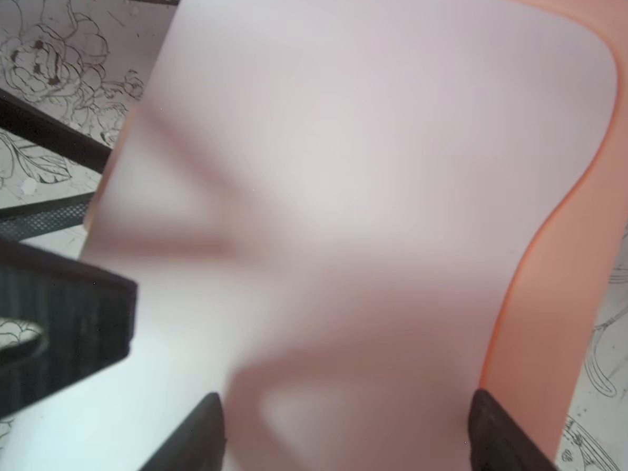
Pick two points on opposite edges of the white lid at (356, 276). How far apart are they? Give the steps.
True span ≈ 14.8 cm
Endpoints: (101, 186), (584, 357)
Span in the image = √((584 − 101)² + (357 − 186)²) = 512 px
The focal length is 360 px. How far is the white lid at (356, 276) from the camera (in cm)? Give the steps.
Distance from the camera = focal length × true span / span in the image = 360 × 14.8 / 512 = 10.4 cm
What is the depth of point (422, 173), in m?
0.10
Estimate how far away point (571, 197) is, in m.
0.10
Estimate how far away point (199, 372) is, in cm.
10.3
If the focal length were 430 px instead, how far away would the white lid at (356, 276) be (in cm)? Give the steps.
Distance from the camera = focal length × true span / span in the image = 430 × 14.8 / 512 = 12.4 cm
